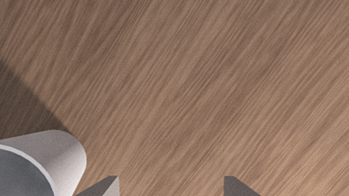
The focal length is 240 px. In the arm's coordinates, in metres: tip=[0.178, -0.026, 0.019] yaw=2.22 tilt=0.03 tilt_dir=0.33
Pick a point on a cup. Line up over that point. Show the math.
Cup: at (28, 181)
Spot straight below the gripper: (176, 148)
Error right in the image ≈ -0.144 m
Error up in the image ≈ -0.029 m
Image right, in the arm's axes = (cos(yaw), sin(yaw)) = (cos(2.22), sin(2.22)) = (-0.605, 0.797)
Image up, in the arm's axes = (-sin(yaw), cos(yaw)) = (-0.797, -0.605)
Move = error right · image right + error up · image up = -0.144 · (-0.605, 0.797) + (-0.029) · (-0.797, -0.605) = (0.110, -0.097) m
Goal = tip + move = (0.178, -0.026) + (0.110, -0.097) = (0.288, -0.123) m
Distance to move = √(0.110² + (-0.097)²) = 0.147 m
Lined up before moving (within 0.02 m)? 0.147 ≥ 0.02, so no
